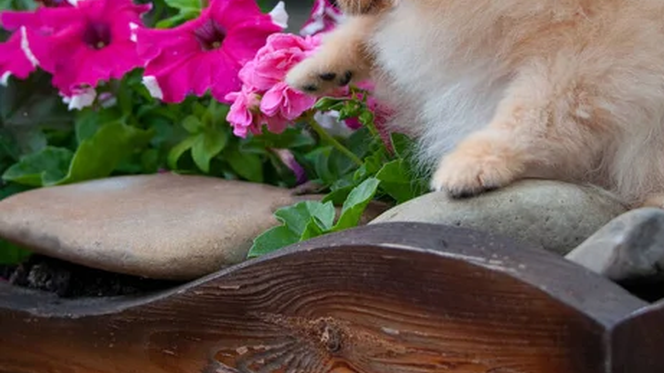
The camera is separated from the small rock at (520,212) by 73 cm.
